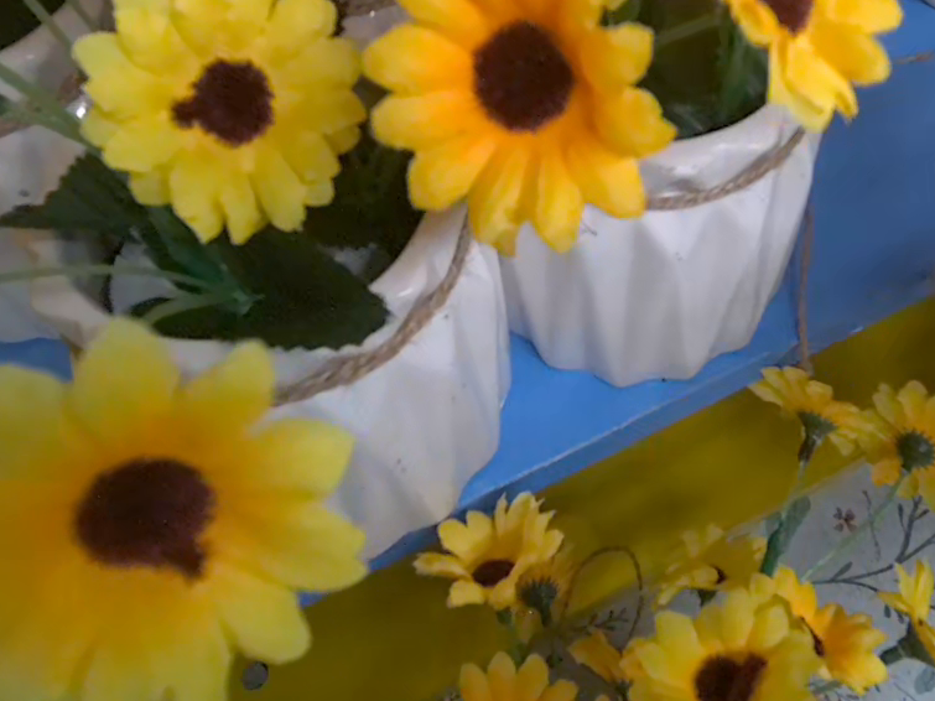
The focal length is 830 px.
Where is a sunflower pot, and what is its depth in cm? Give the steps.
Position in the image: (659, 289)
Endpoints: (532, 344), (810, 187)
Span in pixels = √((810 − 532)² + (344 − 187)²) = 319 px
Physical span ≈ 7.9 cm
Depth = focal length × physical span / span in pixels = 830 × 7.9 / 319 = 20.6 cm
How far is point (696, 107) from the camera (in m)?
0.171
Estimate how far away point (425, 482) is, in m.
0.184
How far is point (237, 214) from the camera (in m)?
0.123
